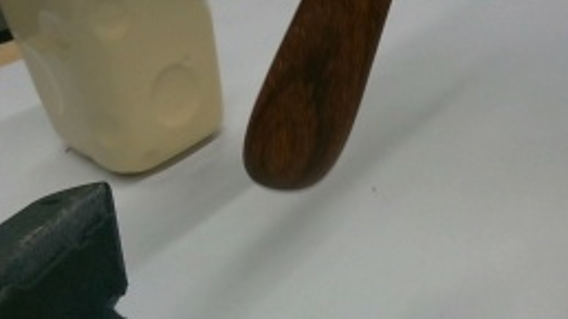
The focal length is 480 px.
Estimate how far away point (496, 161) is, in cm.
28.7
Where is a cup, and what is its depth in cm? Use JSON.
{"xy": [106, 12], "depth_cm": 20.5}
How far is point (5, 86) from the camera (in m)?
0.351
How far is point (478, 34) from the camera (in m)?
0.427
